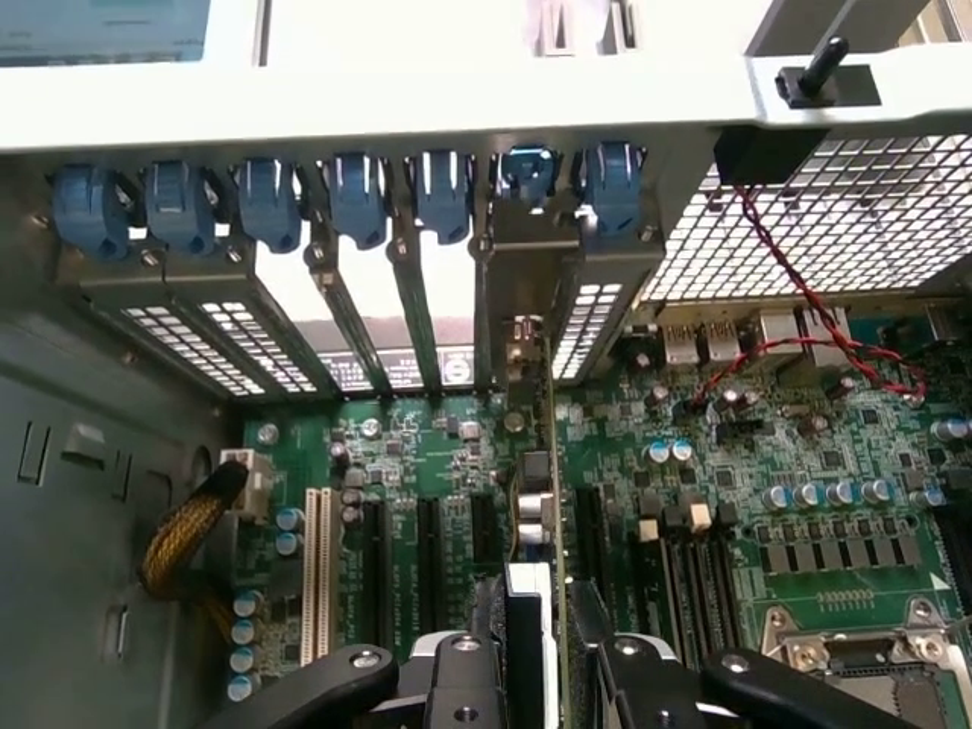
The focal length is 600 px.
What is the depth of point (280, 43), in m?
0.33
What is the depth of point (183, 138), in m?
0.11
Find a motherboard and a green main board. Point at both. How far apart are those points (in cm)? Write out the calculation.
Motherboard: at (778, 520), depth ≈ 23.4 cm
Green main board: at (878, 439), depth ≈ 24.6 cm
Offset across the image ≈ 5.7 cm
Depth offset = 24.6 - 23.4 = 1.2 cm
Total distance = √(offset across the image² + depth offset²) = √(5.7² + 1.2²) = 5.8 cm
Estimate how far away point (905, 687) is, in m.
0.21
